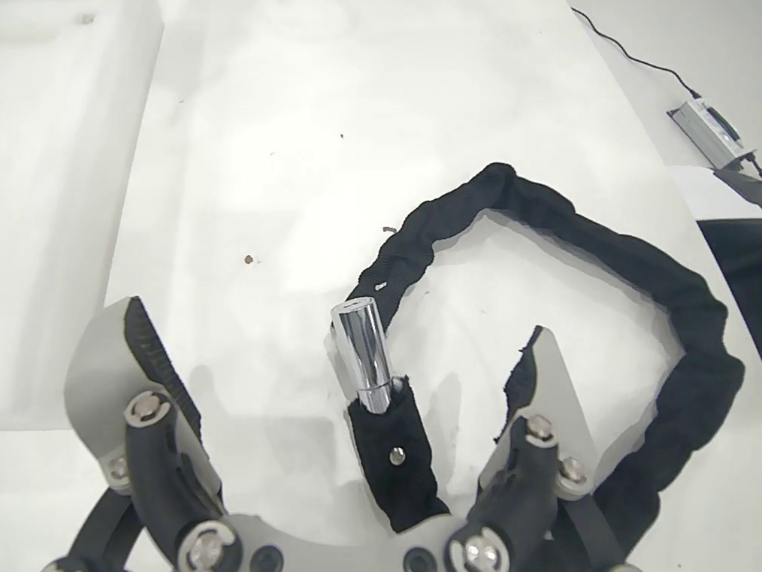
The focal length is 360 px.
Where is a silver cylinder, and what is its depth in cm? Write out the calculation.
Position in the image: (358, 334)
Endpoints: (350, 299), (378, 413)
Apparent size = sqrt((378 - 350)^2 + (413 - 299)^2) = 117 px
Real size ≈ 4.7 cm
Distance from the camera = focal length * real size / apparent size = 360 * 4.7 / 117 = 14.5 cm
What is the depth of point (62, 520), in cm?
14.4
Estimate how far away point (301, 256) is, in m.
0.199
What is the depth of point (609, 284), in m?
0.204
